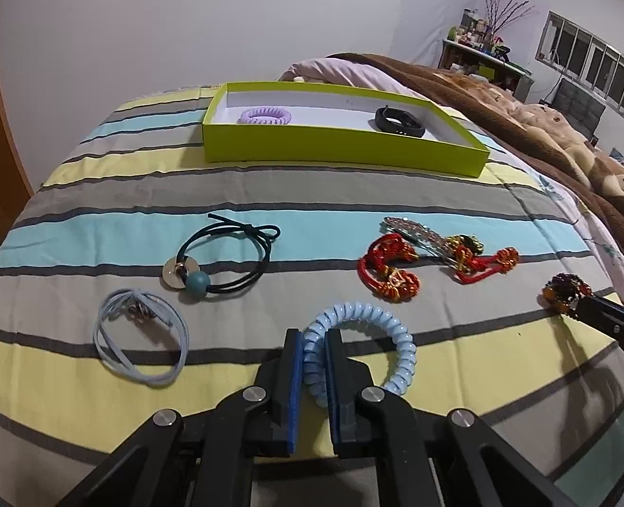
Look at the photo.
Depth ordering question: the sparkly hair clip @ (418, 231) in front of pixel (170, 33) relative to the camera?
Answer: Yep.
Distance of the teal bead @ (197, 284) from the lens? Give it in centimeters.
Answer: 13.7
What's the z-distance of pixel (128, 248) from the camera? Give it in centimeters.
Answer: 15.5
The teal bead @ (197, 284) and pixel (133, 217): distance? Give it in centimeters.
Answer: 8.6
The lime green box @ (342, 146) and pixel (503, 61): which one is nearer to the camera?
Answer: lime green box @ (342, 146)
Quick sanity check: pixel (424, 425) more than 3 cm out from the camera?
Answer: Yep.
